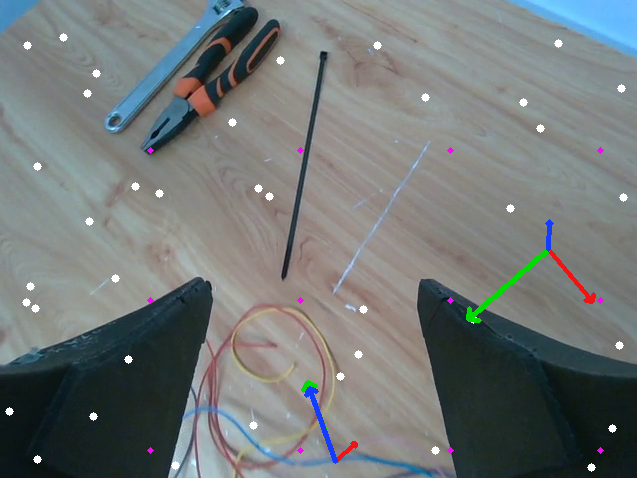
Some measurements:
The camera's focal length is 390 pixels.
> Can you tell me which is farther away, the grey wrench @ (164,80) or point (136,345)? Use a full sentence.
Comparing the grey wrench @ (164,80) with point (136,345), the object at greater depth is the grey wrench @ (164,80).
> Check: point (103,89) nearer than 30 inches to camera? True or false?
True
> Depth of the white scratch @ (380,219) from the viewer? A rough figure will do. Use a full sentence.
Measured from the camera, the white scratch @ (380,219) is 14 inches away.
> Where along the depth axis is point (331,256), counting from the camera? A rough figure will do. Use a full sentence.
Point (331,256) appears at a camera distance of 13 inches.
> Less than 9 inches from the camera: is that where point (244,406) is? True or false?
False
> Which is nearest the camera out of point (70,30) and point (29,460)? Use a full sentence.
Of point (70,30) and point (29,460), the shallower in depth is point (29,460).
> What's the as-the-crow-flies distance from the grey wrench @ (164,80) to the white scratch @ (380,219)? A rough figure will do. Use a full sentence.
The distance from the grey wrench @ (164,80) to the white scratch @ (380,219) is 11 inches.
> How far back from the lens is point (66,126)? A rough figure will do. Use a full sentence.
The camera sees point (66,126) at a depth of 17 inches.
